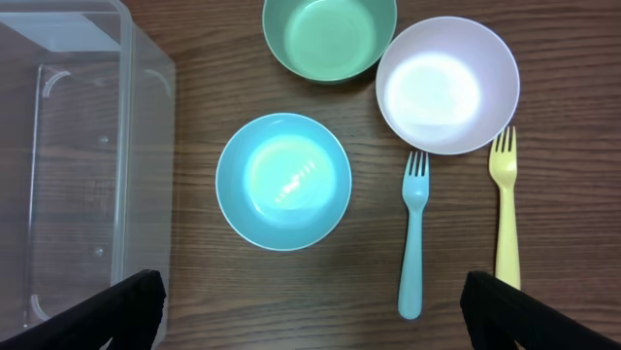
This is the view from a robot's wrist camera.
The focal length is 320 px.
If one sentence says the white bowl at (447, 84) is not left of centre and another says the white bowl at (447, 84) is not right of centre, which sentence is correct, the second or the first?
the first
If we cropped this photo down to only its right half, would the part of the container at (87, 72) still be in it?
no
